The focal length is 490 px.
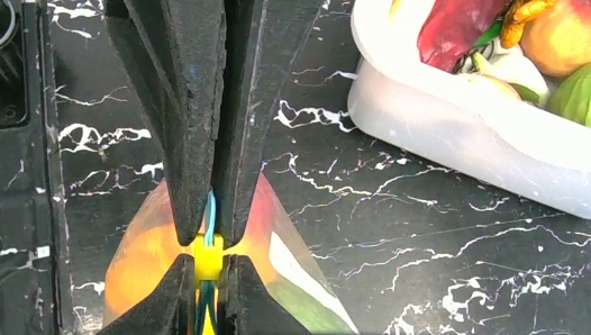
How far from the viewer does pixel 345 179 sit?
448 millimetres

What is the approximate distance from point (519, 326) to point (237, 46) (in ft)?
1.338

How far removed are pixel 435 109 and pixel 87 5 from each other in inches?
13.16

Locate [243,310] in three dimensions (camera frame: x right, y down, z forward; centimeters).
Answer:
(-1.0, 2.8, 9.4)

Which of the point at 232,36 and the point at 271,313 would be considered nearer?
the point at 271,313

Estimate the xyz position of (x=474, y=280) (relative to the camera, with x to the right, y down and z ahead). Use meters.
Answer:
(0.155, 0.100, 0.440)

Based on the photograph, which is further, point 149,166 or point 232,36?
point 149,166

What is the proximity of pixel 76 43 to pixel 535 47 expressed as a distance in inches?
16.56

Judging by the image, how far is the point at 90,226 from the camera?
392mm

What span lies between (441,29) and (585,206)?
0.635 feet

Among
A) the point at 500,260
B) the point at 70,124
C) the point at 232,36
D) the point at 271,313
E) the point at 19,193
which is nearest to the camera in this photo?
the point at 271,313

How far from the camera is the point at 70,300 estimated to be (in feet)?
1.218

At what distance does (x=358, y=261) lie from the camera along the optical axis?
42.6cm

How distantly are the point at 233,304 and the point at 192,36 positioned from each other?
2.40 inches

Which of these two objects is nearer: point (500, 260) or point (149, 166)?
point (149, 166)

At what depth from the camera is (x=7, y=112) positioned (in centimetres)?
40.5

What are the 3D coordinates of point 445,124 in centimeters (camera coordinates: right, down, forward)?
(10.9, -3.1, 37.9)

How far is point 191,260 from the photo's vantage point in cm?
13.2

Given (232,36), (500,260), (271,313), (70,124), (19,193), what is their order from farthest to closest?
(500,260), (70,124), (19,193), (232,36), (271,313)

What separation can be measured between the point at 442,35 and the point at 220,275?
1.121 ft

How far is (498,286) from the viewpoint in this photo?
442 millimetres

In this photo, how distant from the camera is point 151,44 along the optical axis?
0.134 m

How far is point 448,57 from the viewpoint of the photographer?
415 mm
